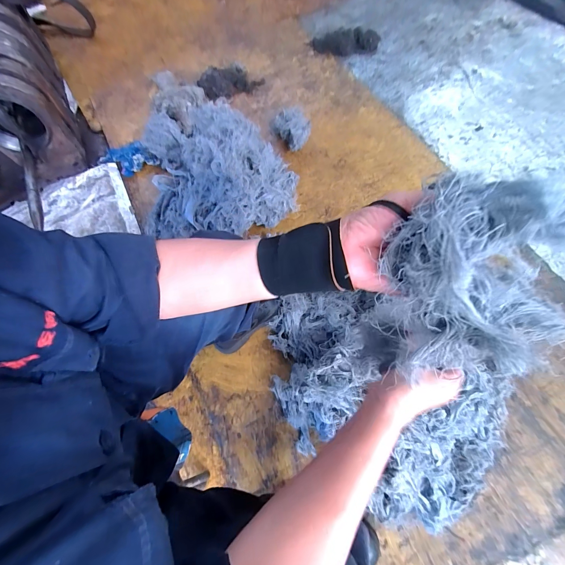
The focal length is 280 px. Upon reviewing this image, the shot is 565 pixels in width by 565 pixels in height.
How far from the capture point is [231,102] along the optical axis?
3.741ft

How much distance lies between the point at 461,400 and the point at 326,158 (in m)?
0.821

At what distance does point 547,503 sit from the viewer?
0.626m

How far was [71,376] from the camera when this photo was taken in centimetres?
26.9

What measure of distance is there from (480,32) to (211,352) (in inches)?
62.56

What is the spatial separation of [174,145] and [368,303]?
0.890 m

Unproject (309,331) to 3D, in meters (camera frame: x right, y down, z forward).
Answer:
(0.072, 0.132, 0.751)

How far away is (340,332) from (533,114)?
102.1 centimetres

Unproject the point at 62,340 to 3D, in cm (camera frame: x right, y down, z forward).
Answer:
(-17.9, 4.8, 22.7)

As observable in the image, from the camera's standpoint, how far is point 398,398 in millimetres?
296

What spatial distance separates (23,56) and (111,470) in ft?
5.133

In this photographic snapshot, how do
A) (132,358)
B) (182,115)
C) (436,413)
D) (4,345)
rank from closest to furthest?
1. (4,345)
2. (132,358)
3. (436,413)
4. (182,115)

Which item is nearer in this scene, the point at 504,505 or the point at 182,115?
the point at 504,505

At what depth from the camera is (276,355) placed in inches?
31.28

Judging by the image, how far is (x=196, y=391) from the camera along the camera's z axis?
2.504 ft

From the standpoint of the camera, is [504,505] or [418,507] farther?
[504,505]

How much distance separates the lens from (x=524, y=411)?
0.691 meters

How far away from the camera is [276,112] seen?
1053 millimetres

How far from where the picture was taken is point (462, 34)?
1.112m

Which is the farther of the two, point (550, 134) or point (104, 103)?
point (104, 103)

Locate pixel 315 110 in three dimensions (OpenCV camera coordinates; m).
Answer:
(0.125, -0.646, 1.049)

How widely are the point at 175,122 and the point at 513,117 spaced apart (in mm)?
1183

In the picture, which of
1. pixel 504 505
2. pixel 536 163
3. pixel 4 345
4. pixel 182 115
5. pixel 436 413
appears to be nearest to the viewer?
pixel 4 345
